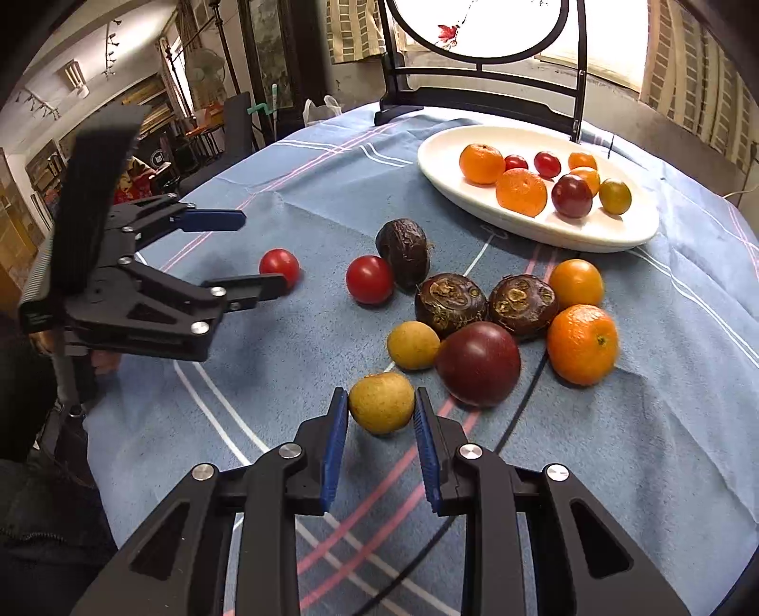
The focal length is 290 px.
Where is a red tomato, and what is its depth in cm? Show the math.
Pixel: (370, 275)
Edge pixels: (370, 255), (370, 304)
Size in the image = 304 − 255 = 49 px
Physical size ≈ 3.0 cm
Depth = focal length × physical size ÷ size in the image = 290 × 3.0 ÷ 49 = 17.8 cm
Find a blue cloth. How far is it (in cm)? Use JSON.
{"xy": [264, 362], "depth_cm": 16.8}
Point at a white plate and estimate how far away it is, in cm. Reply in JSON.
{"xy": [441, 146], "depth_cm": 27.8}
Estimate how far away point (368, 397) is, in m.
0.115
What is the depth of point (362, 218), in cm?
24.3
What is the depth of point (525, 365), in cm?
14.6
